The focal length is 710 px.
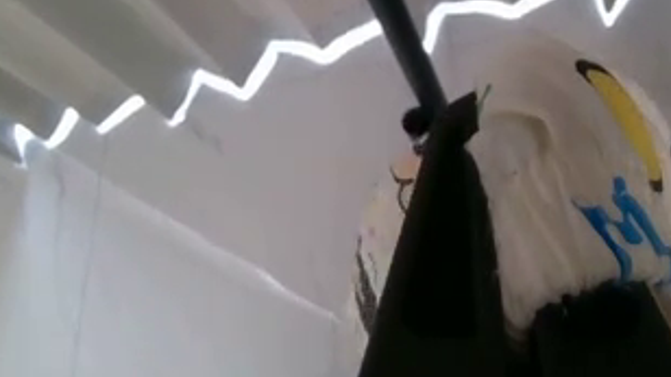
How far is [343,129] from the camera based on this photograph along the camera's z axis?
141.8cm

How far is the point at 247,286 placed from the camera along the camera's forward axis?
4.527ft

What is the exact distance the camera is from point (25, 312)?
153.7 cm

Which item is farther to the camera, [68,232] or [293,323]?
[68,232]

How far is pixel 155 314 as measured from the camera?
1.43 m

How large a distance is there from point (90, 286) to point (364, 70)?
70.0 centimetres

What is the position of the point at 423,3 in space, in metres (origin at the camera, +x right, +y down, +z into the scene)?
(0.176, -0.365, 1.366)

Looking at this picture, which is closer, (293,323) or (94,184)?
(293,323)

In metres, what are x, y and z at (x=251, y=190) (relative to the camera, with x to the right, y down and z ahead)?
(-0.161, 0.003, 1.446)

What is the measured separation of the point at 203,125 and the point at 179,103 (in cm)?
8.1

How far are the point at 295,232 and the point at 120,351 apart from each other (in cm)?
39.9

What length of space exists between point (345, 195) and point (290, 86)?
0.28m

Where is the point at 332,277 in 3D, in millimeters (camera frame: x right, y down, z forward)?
(-1, 163, 1323)

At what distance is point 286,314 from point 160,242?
0.32 m

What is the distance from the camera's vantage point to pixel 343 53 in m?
1.47

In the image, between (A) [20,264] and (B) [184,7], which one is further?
(A) [20,264]

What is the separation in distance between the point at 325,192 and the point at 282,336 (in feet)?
0.91

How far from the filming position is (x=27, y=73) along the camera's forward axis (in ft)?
4.85

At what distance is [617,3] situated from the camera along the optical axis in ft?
4.25

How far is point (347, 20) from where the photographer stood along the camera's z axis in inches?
55.72

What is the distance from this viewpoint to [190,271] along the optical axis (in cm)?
143.3
